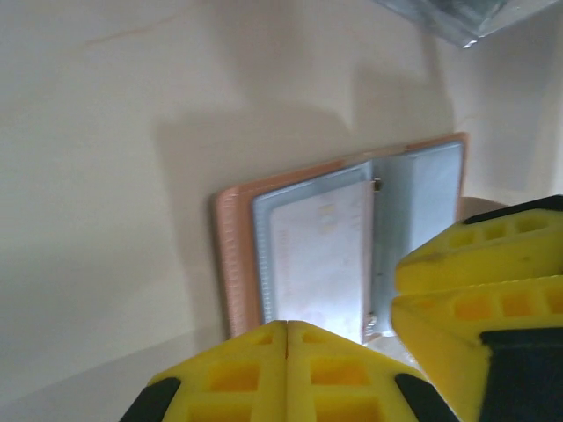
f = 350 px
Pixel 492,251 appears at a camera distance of 0.124m.
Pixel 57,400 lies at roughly 0.097m from the camera.
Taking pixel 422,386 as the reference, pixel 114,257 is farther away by 0.038m.
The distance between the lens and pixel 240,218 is 0.116m.
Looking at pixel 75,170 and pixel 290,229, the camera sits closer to pixel 75,170.
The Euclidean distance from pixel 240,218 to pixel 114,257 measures 0.040m.
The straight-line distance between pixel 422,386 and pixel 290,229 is 0.073m.
